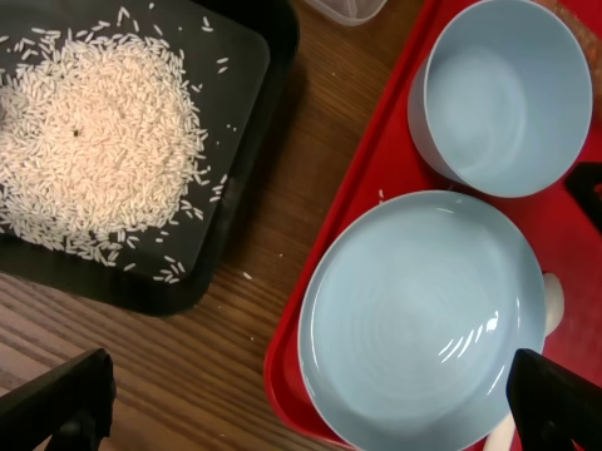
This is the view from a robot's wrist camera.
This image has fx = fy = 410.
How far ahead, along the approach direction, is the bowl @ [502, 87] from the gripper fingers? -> Roughly 23.5 cm.
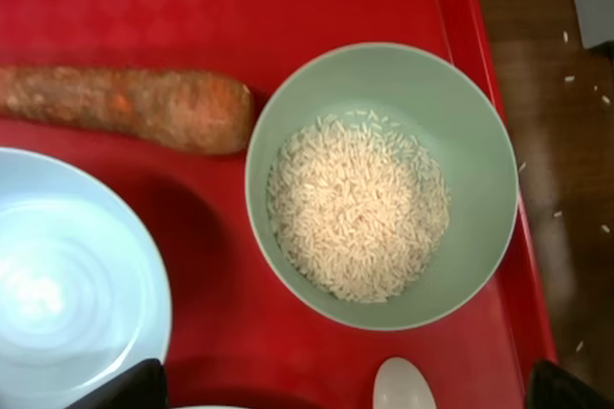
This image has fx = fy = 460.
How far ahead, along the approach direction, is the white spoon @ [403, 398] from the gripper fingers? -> Roughly 9.8 cm.
